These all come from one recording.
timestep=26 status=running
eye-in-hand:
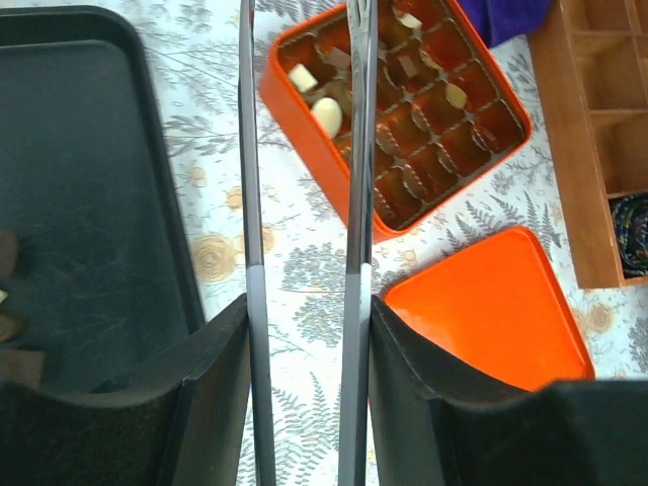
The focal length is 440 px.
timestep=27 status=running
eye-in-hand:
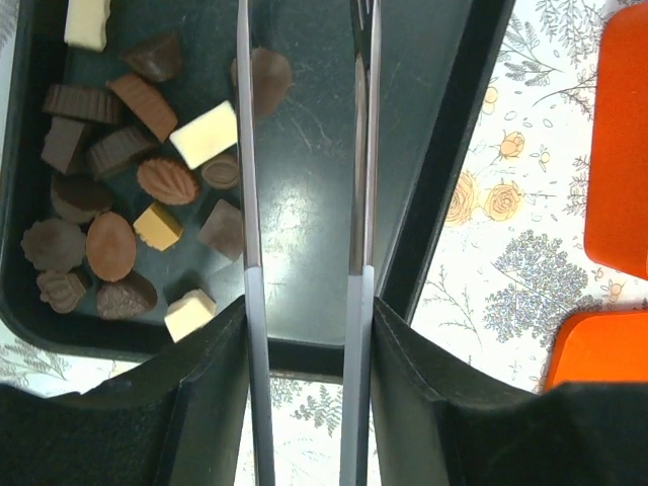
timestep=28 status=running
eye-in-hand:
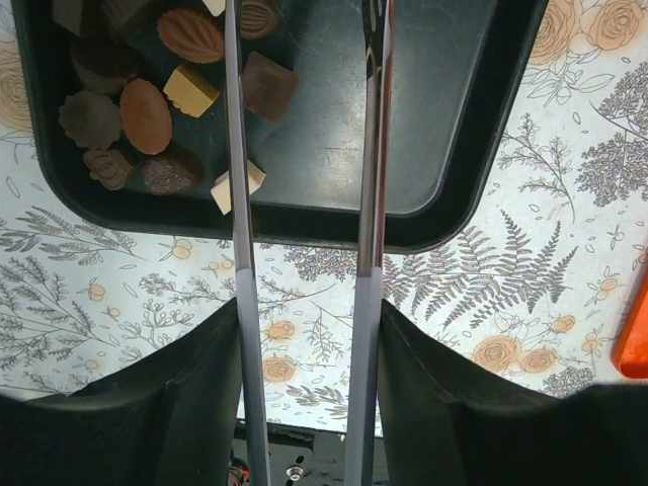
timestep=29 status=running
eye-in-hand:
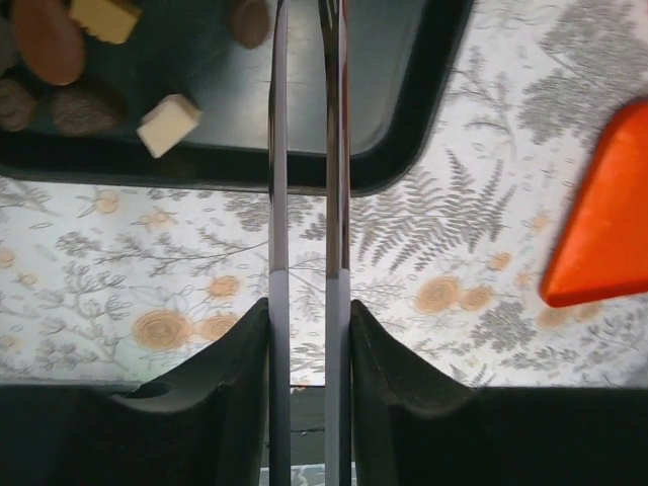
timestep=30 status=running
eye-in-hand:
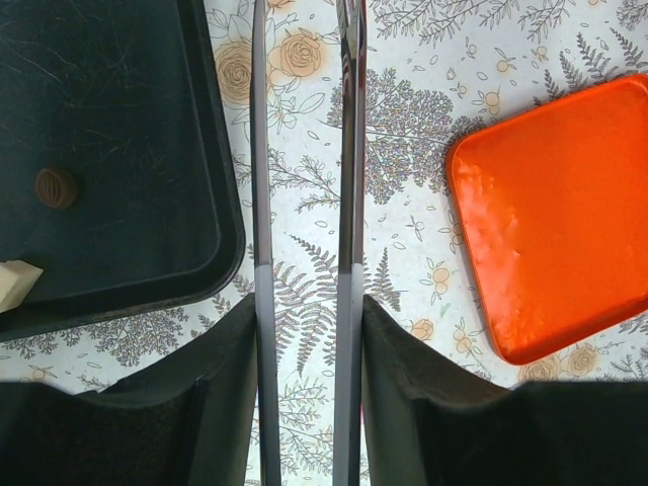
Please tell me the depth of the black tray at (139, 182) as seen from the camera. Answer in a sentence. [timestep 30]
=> It's 0.269 m away.
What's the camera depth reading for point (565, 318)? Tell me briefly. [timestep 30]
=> Close to 0.354 m.
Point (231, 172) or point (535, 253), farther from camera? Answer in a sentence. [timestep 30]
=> It's point (535, 253).
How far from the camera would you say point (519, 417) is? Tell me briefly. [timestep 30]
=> About 0.039 m.
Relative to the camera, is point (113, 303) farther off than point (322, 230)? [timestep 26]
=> no
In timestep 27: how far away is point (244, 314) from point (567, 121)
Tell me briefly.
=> Looks like 0.286 m.
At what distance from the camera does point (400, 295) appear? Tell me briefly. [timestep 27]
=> Looks like 0.290 m.
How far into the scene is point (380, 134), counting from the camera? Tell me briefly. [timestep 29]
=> Maybe 0.263 m.
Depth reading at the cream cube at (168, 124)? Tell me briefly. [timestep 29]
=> Somewhere near 0.203 m.
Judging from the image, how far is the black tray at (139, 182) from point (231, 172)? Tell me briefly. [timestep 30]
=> Best guess: 0.061 m.
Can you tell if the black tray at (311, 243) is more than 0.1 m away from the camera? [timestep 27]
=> yes
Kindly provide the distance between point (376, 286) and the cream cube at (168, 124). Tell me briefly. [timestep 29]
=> ~0.198 m
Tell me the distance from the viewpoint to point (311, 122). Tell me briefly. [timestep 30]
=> Around 0.288 m.
